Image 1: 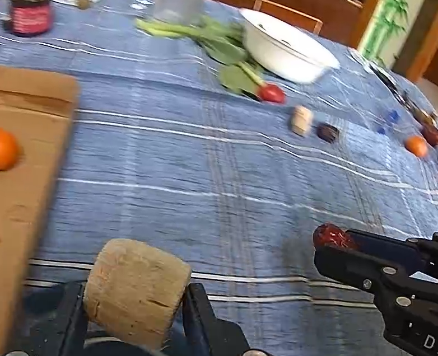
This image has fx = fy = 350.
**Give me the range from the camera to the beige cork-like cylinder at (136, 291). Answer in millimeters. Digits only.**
94

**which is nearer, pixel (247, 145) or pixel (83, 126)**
pixel (83, 126)

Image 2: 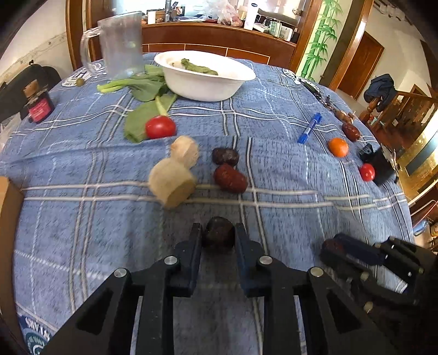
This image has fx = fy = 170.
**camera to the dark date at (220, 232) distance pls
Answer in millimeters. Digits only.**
114

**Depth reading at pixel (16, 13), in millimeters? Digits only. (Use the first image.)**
335

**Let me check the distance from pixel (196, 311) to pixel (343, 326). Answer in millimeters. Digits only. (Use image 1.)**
171

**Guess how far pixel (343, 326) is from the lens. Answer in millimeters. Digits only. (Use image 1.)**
220

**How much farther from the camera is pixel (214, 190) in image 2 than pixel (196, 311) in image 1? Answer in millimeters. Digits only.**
55

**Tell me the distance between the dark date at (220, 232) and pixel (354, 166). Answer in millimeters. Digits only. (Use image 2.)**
239

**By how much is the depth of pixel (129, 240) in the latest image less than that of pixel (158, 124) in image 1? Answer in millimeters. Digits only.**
189

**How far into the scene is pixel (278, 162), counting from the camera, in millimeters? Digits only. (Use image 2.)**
178

